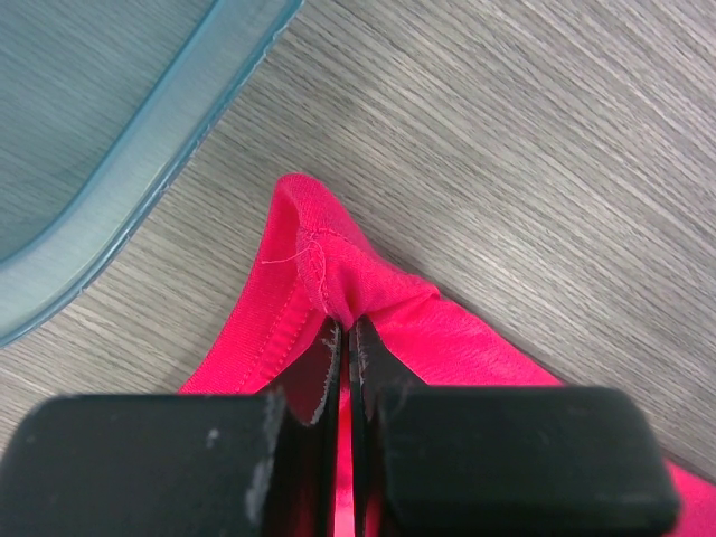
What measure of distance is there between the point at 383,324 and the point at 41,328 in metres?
0.127

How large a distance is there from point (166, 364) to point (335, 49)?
0.430 feet

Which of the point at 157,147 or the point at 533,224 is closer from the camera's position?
the point at 157,147

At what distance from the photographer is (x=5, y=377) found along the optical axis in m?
0.165

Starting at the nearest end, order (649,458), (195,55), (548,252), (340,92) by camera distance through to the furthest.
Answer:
(649,458) < (195,55) < (340,92) < (548,252)

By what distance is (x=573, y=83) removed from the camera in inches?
6.18

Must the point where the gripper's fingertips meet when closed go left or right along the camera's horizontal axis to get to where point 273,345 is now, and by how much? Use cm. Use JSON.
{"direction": "left", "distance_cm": 2.8}

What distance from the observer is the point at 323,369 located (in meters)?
0.094

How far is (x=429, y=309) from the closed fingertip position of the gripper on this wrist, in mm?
33

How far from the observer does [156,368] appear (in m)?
0.169

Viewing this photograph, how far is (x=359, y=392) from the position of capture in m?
0.084

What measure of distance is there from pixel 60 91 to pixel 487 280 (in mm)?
163

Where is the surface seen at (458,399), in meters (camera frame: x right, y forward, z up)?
(0.008, 0.034, -0.010)

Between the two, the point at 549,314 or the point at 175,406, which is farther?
the point at 549,314

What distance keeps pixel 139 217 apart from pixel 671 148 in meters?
0.186

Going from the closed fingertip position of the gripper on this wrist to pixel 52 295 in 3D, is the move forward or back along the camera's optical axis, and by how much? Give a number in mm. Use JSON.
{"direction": "back", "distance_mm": 70}

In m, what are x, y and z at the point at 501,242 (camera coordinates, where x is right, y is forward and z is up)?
(0.055, 0.170, 0.011)

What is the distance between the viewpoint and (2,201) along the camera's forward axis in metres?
0.149

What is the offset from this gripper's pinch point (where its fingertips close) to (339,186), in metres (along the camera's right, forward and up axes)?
(-0.004, 0.009, 0.049)

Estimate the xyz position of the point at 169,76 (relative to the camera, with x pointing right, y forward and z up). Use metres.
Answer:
(-0.033, 0.076, 0.034)

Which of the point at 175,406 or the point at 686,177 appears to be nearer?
the point at 175,406

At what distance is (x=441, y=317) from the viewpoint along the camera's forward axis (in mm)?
165

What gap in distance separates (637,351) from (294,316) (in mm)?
147

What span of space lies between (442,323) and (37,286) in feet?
0.414

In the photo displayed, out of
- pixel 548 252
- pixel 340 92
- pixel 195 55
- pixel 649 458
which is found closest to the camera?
pixel 649 458

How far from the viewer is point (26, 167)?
14.7 cm

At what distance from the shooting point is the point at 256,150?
0.153 metres
